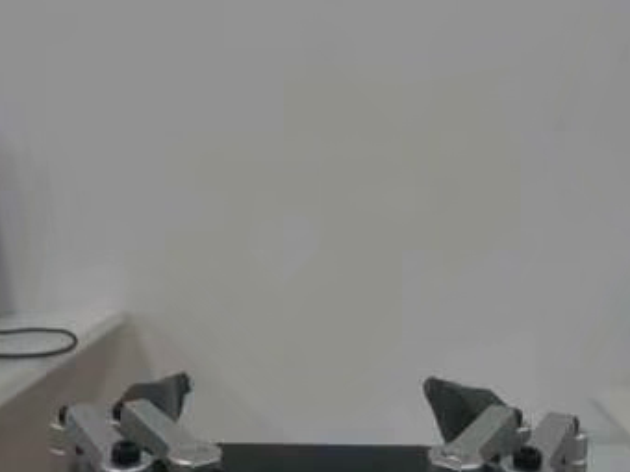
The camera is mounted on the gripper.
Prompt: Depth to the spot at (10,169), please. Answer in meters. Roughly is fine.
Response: The depth is 0.74 m.

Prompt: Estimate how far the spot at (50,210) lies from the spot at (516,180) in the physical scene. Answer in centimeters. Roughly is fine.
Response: Around 55 cm, point to point.

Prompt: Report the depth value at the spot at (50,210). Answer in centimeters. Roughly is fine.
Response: 74 cm from the camera.

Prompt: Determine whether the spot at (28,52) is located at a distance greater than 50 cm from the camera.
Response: Yes

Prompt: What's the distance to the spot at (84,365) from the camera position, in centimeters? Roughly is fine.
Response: It's roughly 75 cm from the lens.

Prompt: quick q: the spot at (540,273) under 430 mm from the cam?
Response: No

